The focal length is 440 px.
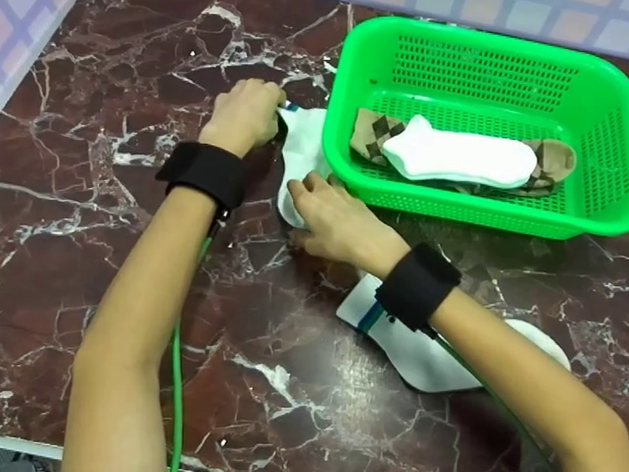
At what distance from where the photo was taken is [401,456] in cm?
43.4

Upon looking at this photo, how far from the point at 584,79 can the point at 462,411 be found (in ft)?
1.524

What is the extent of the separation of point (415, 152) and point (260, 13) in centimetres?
36.7

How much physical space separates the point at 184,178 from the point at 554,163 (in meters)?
0.468

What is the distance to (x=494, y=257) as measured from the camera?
1.749 ft

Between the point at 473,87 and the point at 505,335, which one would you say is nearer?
the point at 505,335

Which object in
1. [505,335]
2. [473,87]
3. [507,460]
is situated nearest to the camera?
[505,335]

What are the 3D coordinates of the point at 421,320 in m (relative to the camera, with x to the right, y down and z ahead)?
(0.096, 0.075, 0.384)

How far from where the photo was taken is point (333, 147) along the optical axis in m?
0.489

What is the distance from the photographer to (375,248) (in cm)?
39.9

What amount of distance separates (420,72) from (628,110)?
0.270m

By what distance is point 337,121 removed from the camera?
1.667ft

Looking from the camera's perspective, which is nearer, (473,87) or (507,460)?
(507,460)

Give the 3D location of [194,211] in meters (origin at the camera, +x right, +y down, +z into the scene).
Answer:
(-0.107, -0.022, 0.411)

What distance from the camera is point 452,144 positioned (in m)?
0.546

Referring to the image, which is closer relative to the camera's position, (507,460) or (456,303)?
(456,303)

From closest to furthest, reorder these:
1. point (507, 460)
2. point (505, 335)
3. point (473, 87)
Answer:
point (505, 335) < point (507, 460) < point (473, 87)

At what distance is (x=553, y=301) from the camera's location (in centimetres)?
51.0

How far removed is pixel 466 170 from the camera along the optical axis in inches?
20.75

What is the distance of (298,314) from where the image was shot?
50.0cm

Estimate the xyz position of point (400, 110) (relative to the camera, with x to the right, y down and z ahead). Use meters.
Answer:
(0.126, -0.181, 0.630)

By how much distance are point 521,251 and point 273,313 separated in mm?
319

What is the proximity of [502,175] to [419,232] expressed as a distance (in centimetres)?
12.3
